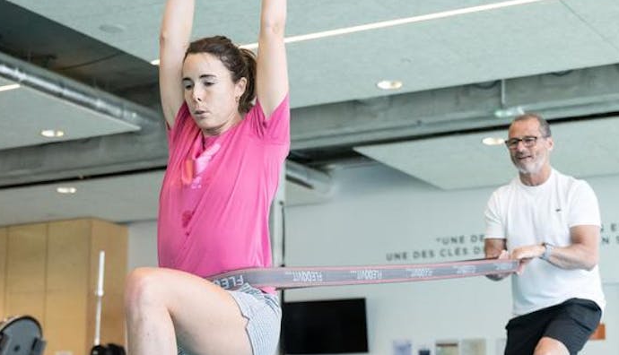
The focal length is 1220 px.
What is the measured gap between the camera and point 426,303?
1335cm

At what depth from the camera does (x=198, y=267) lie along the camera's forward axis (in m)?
2.73

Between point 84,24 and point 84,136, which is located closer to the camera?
point 84,24

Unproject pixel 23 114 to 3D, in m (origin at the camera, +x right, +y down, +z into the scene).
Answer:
(-2.49, -0.55, 10.73)

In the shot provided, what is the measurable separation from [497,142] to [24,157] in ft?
16.1

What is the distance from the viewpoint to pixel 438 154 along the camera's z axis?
11.7 meters

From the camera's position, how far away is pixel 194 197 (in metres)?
2.73

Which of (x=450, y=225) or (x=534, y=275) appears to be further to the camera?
(x=450, y=225)

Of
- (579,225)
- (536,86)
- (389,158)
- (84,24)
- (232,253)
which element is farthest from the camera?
(389,158)

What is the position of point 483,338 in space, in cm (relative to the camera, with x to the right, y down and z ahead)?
(184, 171, 1292)

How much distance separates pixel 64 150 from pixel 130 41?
3.87 meters

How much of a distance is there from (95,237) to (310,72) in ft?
21.0

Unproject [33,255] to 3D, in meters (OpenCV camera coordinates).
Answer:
(-3.48, 0.99, 15.49)

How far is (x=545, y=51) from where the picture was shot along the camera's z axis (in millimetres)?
8914

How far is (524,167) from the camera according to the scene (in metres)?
4.72

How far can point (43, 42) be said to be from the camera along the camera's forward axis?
1019cm

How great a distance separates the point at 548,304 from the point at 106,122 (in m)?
6.97

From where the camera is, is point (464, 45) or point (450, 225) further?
point (450, 225)

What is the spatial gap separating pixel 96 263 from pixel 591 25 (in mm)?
8381

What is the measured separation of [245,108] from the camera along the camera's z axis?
9.69 ft

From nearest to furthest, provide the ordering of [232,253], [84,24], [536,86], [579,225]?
1. [232,253]
2. [579,225]
3. [84,24]
4. [536,86]

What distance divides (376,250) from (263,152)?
11.0 metres

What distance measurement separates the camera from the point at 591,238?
459 centimetres
